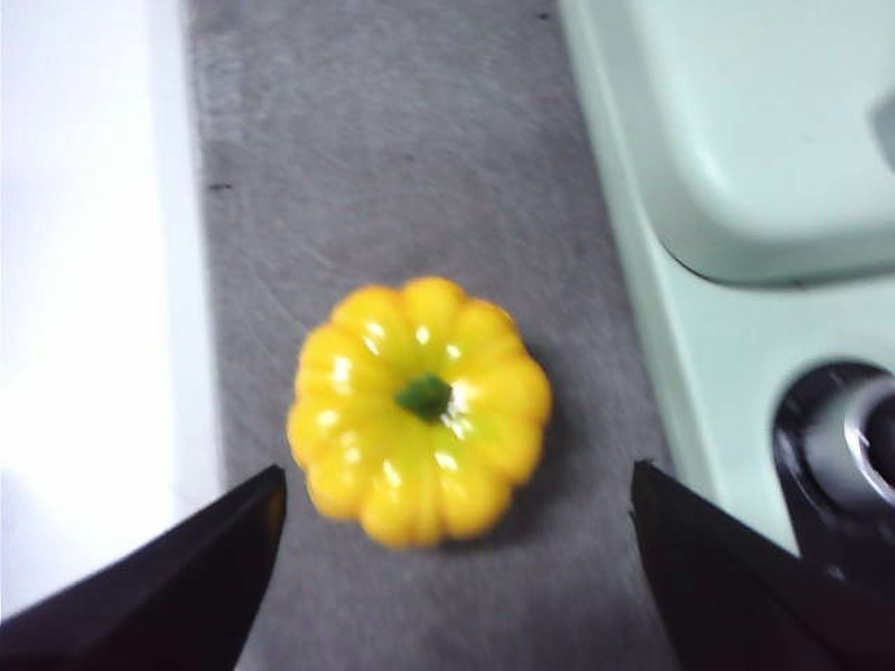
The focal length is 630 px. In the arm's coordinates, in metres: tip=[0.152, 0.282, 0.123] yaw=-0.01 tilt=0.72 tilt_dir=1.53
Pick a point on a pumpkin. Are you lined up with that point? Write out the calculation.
Pumpkin: at (421, 406)
Spot straight below the gripper: (456, 504)
Offset right in the image: about -0.010 m
Offset up in the image: about 0.026 m
Image right, in the arm's axes = (cos(yaw), sin(yaw)) = (cos(-0.01), sin(-0.01)) = (1.000, -0.010)
Image up, in the arm's axes = (-sin(yaw), cos(yaw)) = (0.010, 1.000)
Move = offset right * image right + offset up * image up = -0.010 * (1.000, -0.010) + 0.026 * (0.010, 1.000) = (-0.010, 0.026) m
New position = tip + move = (0.152, 0.282) + (-0.010, 0.026) = (0.142, 0.308) m
Length of the move = sqrt((-0.010)^2 + 0.026^2) = 0.028 m
Lined up (within 0.02 m)? 0.028 >= 0.02, so no
